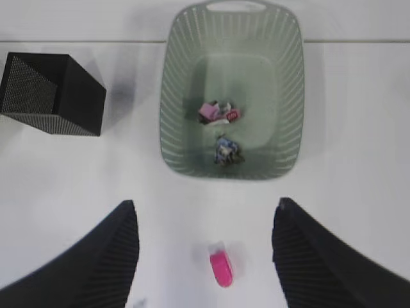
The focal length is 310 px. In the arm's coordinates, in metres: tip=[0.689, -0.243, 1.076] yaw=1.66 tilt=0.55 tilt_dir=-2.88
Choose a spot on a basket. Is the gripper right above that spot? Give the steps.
Basket: pixel (182, 96)
Where the gripper would land: (221, 185)
Offset right in the picture ≈ -0.052 m
Offset up in the picture ≈ 0.121 m
Picture right, in the arm's axes = (cos(yaw), sin(yaw)) = (cos(1.66), sin(1.66)) = (-0.089, 0.996)
Picture up, in the arm's axes = (-sin(yaw), cos(yaw)) = (-0.996, -0.089)
Move = offset right * picture right + offset up * picture up = -0.052 * (-0.089, 0.996) + 0.121 * (-0.996, -0.089) = (-0.116, -0.063) m
Target = tip + move = (0.689, -0.243) + (-0.116, -0.063) = (0.573, -0.306) m
Distance to move = sqrt((-0.116)^2 + (-0.063)^2) = 0.132 m
Lined up (within 0.02 m)? 0.132 >= 0.02, so no
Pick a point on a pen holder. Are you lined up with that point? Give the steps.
Pen holder: pixel (51, 93)
Where the gripper would land: (221, 185)
Offset right in the picture ≈ -0.233 m
Offset up in the picture ≈ 0.126 m
Picture right, in the arm's axes = (cos(yaw), sin(yaw)) = (cos(1.66), sin(1.66)) = (-0.089, 0.996)
Picture up, in the arm's axes = (-sin(yaw), cos(yaw)) = (-0.996, -0.089)
Move = offset right * picture right + offset up * picture up = -0.233 * (-0.089, 0.996) + 0.126 * (-0.996, -0.089) = (-0.105, -0.243) m
Target = tip + move = (0.689, -0.243) + (-0.105, -0.243) = (0.584, -0.486) m
Distance to move = sqrt((-0.105)^2 + (-0.243)^2) = 0.265 m
Lined up (within 0.02 m)? 0.265 >= 0.02, so no
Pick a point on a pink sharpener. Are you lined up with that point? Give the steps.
Pink sharpener: pixel (221, 267)
Where the gripper would land: (221, 185)
Offset right in the picture ≈ 0.000 m
Offset up in the picture ≈ -0.090 m
Picture right, in the arm's axes = (cos(yaw), sin(yaw)) = (cos(1.66), sin(1.66)) = (-0.089, 0.996)
Picture up, in the arm's axes = (-sin(yaw), cos(yaw)) = (-0.996, -0.089)
Move = offset right * picture right + offset up * picture up = 0.000 * (-0.089, 0.996) + (-0.090) * (-0.996, -0.089) = (0.090, 0.008) m
Target = tip + move = (0.689, -0.243) + (0.090, 0.008) = (0.779, -0.235) m
Distance to move = sqrt(0.090^2 + 0.008^2) = 0.090 m
Lined up (within 0.02 m)? 0.090 >= 0.02, so no
